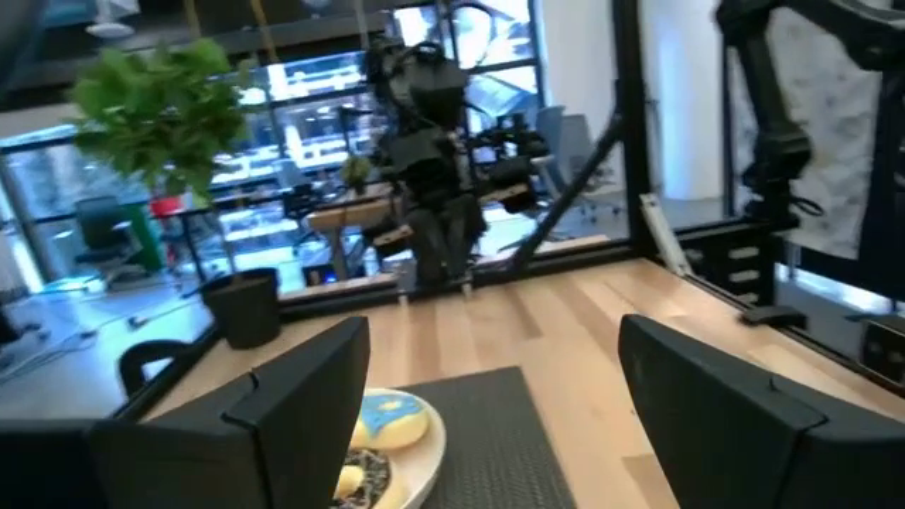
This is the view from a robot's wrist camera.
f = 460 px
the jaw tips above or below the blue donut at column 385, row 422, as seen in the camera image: Above.
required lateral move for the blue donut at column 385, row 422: Left.
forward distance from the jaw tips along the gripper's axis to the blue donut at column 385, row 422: 20.6 cm.
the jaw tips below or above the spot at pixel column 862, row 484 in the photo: Above.
